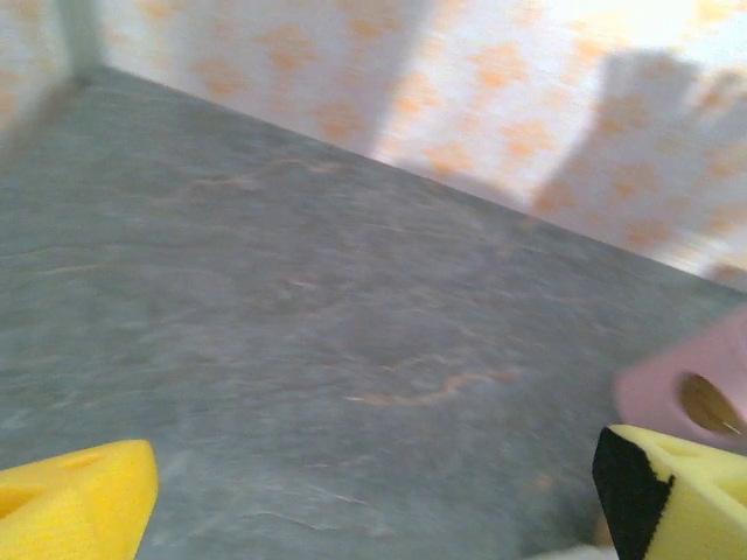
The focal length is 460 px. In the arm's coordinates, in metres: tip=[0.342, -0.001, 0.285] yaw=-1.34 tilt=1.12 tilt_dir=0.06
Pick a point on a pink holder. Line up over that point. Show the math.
Pink holder: at (685, 393)
Where the gripper would land: below the picture
Offset right in the picture ≈ 0.357 m
Offset up in the picture ≈ 0.136 m
Picture right, in the arm's axes = (cos(yaw), sin(yaw)) = (cos(-1.34), sin(-1.34)) = (0.229, -0.973)
Picture up, in the arm's axes = (-sin(yaw), cos(yaw)) = (0.973, 0.229)
Move = offset right × picture right + offset up × picture up = 0.357 × (0.229, -0.973) + 0.136 × (0.973, 0.229) = (0.214, -0.316) m
Goal = tip + move = (0.342, -0.001) + (0.214, -0.316) = (0.556, -0.317) m
Distance to move = √(0.214² + (-0.316)²) = 0.382 m
Already lined up (within 0.02 m)? 0.382 ≥ 0.02, so no
